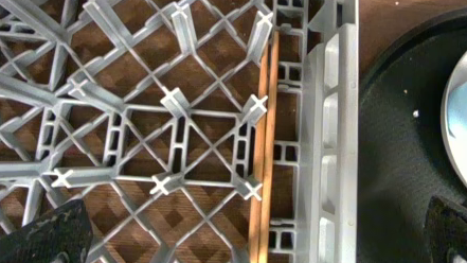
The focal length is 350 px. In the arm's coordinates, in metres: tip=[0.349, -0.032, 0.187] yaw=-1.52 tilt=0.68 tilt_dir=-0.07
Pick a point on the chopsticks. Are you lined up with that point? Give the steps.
Chopsticks: at (262, 170)
Going straight down, the gripper lands at: (234, 188)
Offset right in the image: about 0.020 m
Offset up in the image: about 0.014 m
Image right, in the arm's axes = (cos(yaw), sin(yaw)) = (cos(-1.52), sin(-1.52)) = (0.051, -0.999)
Image up, in the arm's axes = (-sin(yaw), cos(yaw)) = (0.999, 0.051)
Move = offset right * image right + offset up * image up = 0.020 * (0.051, -0.999) + 0.014 * (0.999, 0.051) = (0.015, -0.019) m
New position = tip + move = (0.349, -0.032) + (0.015, -0.019) = (0.364, -0.051) m
Distance to move = sqrt(0.015^2 + (-0.019)^2) = 0.024 m
Lined up (within 0.02 m)? 0.024 >= 0.02, so no
